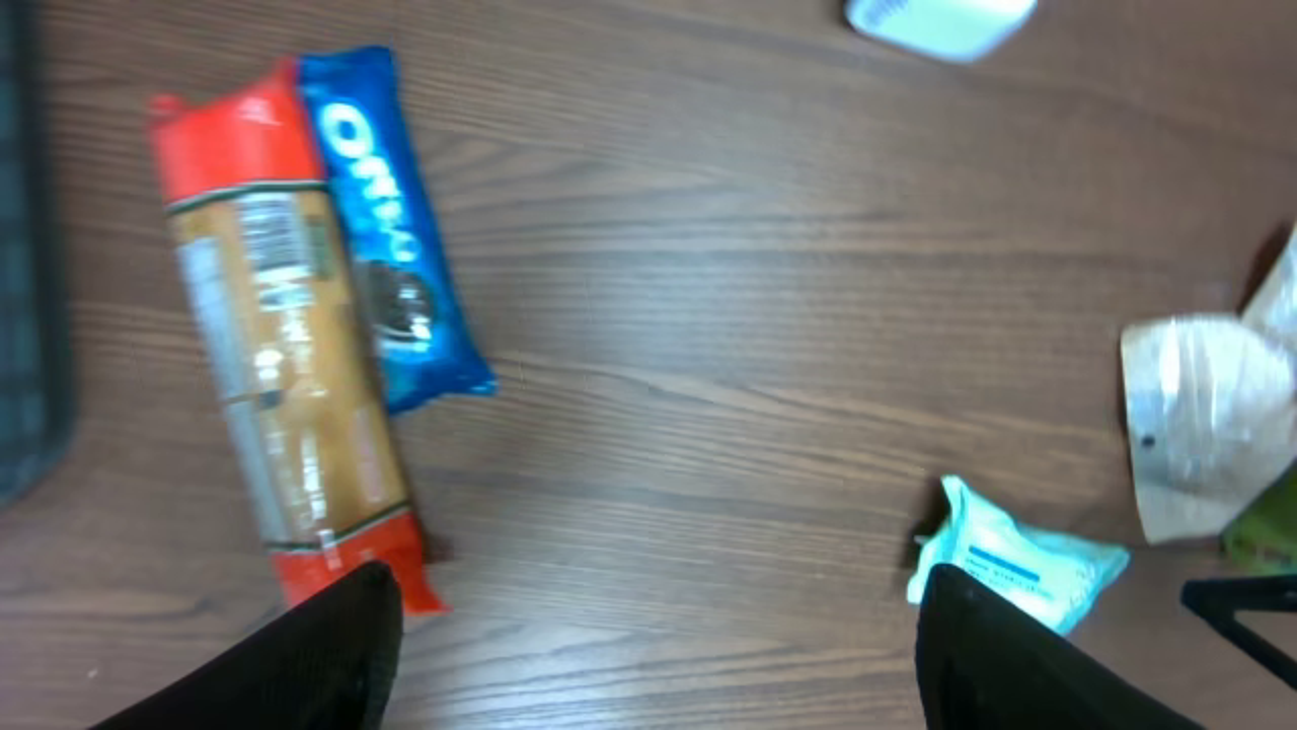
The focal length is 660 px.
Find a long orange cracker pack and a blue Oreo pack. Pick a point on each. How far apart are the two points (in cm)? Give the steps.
Long orange cracker pack: at (250, 205), depth ≈ 32.0 cm
Blue Oreo pack: at (434, 366), depth ≈ 35.3 cm
Gap in the image plane ≈ 11.2 cm
Depth gap = 35.3 - 32.0 = 3.3 cm
Straight-line distance = √(gap in the image plane² + depth gap²) = √(11.2² + 3.3²) = 11.7 cm
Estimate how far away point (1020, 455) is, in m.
0.439
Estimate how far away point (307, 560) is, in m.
0.330
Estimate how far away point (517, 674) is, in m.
0.405
